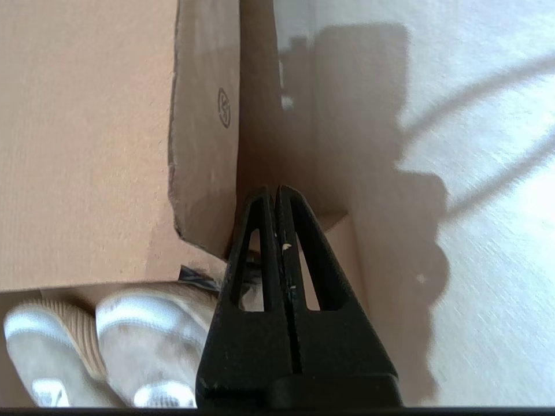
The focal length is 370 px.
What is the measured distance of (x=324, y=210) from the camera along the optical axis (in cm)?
20.5

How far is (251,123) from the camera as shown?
8.38 inches

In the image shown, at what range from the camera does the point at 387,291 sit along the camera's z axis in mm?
200

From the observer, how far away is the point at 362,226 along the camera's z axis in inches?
7.83

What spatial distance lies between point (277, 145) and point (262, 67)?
0.141 ft

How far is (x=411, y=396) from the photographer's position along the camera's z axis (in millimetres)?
206

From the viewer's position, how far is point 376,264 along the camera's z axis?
200 millimetres

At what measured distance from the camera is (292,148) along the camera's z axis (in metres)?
0.21

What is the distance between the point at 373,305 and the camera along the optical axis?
0.20m

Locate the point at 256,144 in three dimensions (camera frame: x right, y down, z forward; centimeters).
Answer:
(-1.2, -3.7, 21.4)

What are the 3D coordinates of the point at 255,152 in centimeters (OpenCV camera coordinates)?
(-1.3, -3.2, 21.5)

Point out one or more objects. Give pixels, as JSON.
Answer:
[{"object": "shoebox", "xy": [223, 108]}]
